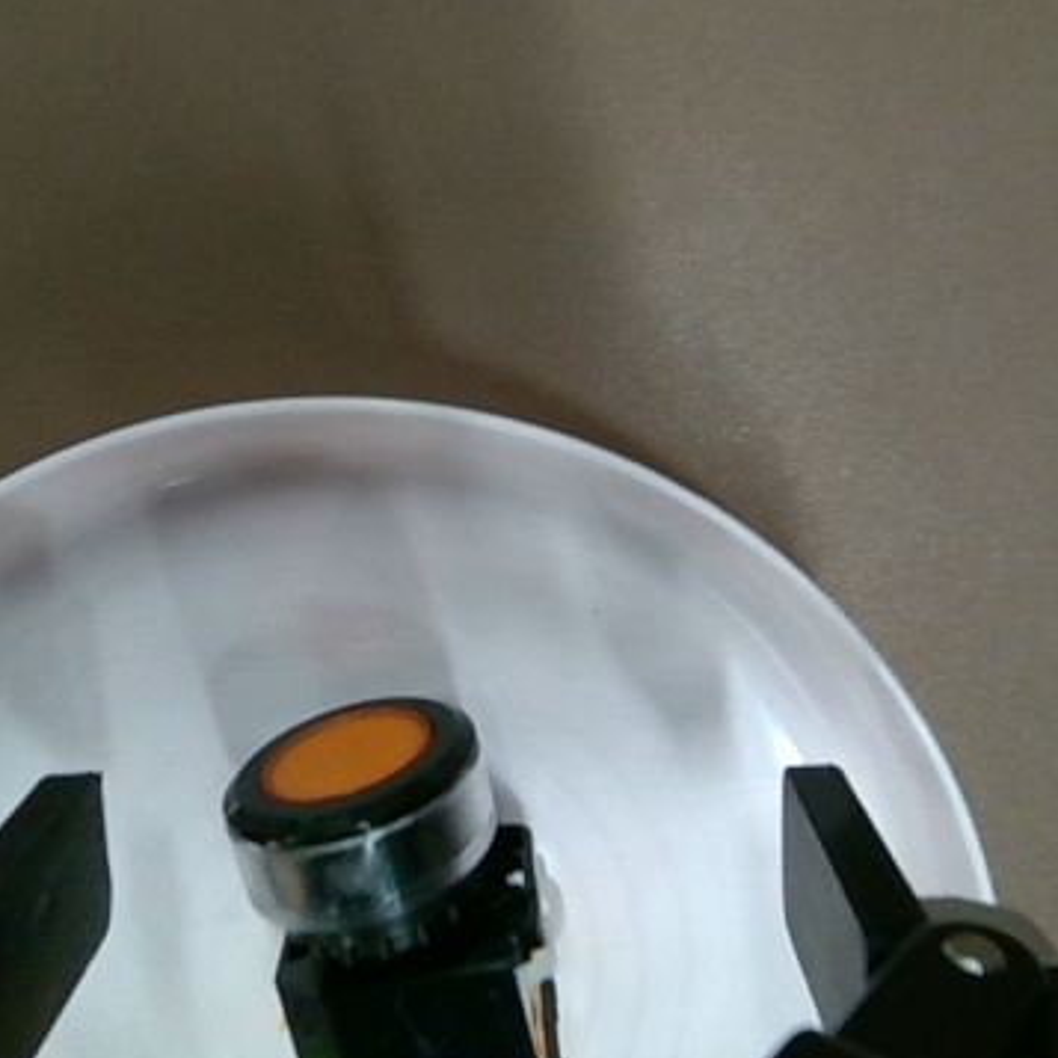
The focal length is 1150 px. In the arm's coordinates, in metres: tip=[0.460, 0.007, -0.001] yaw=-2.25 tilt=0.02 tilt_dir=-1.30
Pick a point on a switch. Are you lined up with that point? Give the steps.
Switch: pixel (351, 789)
Where the gripper would land: (444, 790)
Offset right in the image ≈ -0.011 m
Offset up in the image ≈ 0.009 m
Image right, in the arm's axes = (cos(yaw), sin(yaw)) = (cos(-2.25), sin(-2.25)) = (-0.628, -0.778)
Image up, in the arm's axes = (-sin(yaw), cos(yaw)) = (0.778, -0.628)
Move = offset right × image right + offset up × image up = -0.011 × (-0.628, -0.778) + 0.009 × (0.778, -0.628) = (0.014, 0.003) m
Goal = tip + move = (0.460, 0.007) + (0.014, 0.003) = (0.474, 0.010) m
Distance to move = √(0.014² + 0.003²) = 0.014 m
Lined up (within 0.02 m)? 0.014 < 0.02, so yes
